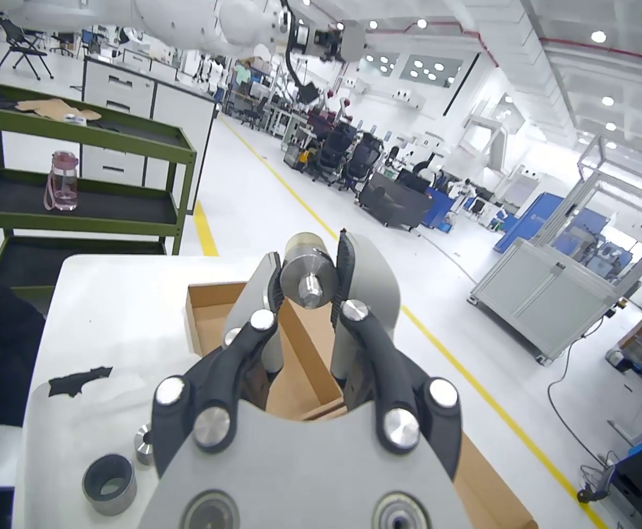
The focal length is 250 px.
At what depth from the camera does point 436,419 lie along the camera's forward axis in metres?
0.065

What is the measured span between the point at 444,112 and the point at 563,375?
5216mm

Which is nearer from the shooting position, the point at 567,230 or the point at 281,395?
the point at 281,395

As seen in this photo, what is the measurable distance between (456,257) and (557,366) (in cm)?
171.3

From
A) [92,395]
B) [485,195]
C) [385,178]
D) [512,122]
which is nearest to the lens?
[92,395]

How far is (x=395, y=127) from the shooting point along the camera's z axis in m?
5.758

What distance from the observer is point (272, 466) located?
2.09 inches

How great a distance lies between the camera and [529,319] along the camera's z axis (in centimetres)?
212.8

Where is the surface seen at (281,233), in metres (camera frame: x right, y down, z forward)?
(-0.356, -0.277, 2.200)

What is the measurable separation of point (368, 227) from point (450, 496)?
322.2 centimetres

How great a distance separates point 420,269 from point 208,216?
2.150 metres

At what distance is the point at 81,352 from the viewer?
408mm

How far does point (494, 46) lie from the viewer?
3.345 meters

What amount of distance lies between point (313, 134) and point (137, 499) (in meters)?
4.320

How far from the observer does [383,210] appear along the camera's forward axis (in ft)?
11.398

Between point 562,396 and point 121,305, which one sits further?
point 562,396

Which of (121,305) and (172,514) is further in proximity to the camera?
(121,305)

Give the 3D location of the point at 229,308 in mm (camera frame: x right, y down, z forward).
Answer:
(-217, 103, 598)

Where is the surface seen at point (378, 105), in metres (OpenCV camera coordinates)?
(1.401, -3.918, 5.973)

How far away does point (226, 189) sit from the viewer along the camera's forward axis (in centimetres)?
248.6

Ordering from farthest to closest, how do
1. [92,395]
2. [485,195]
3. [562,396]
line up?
[485,195]
[562,396]
[92,395]

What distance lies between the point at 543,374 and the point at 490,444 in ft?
3.983

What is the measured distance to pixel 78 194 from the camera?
94.5cm
